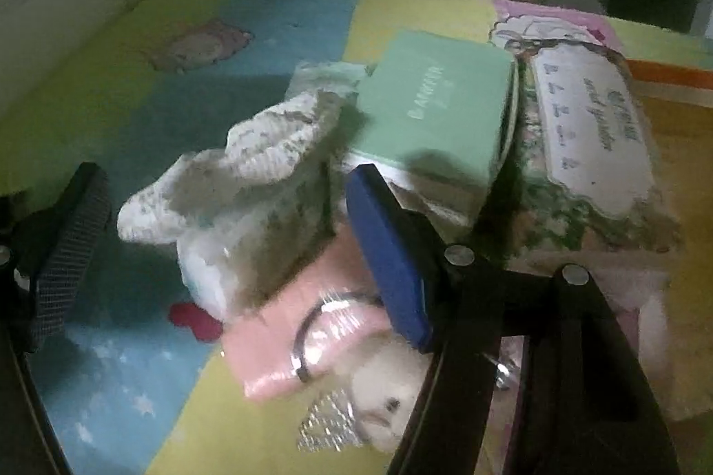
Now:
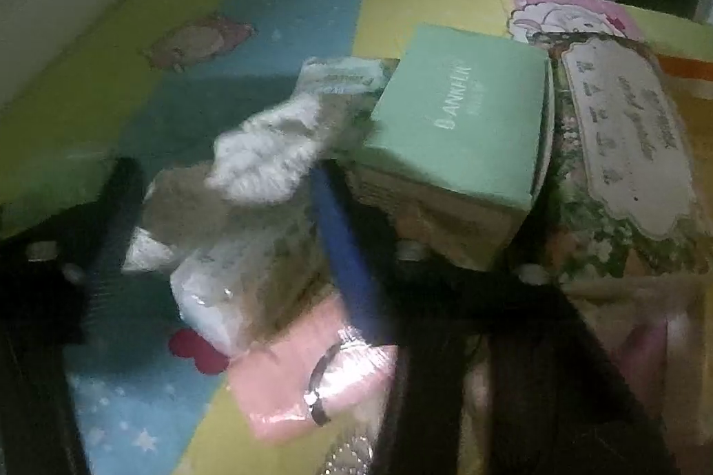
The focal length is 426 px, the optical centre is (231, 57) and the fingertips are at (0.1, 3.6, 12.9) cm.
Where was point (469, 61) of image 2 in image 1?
[442, 62]
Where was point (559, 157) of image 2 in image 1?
[522, 147]
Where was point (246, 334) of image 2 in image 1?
[239, 300]
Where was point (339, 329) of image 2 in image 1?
[320, 292]
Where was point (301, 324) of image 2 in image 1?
[287, 290]
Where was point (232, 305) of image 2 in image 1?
[229, 266]
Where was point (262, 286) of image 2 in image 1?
[256, 253]
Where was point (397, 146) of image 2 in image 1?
[373, 133]
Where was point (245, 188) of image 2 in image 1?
[254, 165]
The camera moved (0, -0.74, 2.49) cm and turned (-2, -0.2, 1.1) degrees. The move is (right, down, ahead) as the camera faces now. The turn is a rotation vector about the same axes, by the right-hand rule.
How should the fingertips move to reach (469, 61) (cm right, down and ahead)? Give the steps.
Match in image 1: (442, 62)
Lens distortion: too large to triangulate
Depth ≈ 15.7 cm
Right of the camera ≈ 9.9 cm
Down from the camera ≈ 0.2 cm
Offset = (right, down, depth) − fingertips = (9.9, 0.2, 15.7) − (0.1, 3.6, 12.9) = (9.8, -3.4, 2.8) cm
Would closing now pinch that exact spot? no
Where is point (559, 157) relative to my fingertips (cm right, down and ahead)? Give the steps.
Match in image 1: (522, 147)
Lens distortion: too large to triangulate
Depth ≈ 12.4 cm
Right of the camera ≈ 12.6 cm
Down from the camera ≈ 3.9 cm
Offset = (right, down, depth) − fingertips = (12.6, 3.9, 12.4) − (0.1, 3.6, 12.9) = (12.5, 0.3, -0.5) cm
Would closing now pinch that exact spot? no
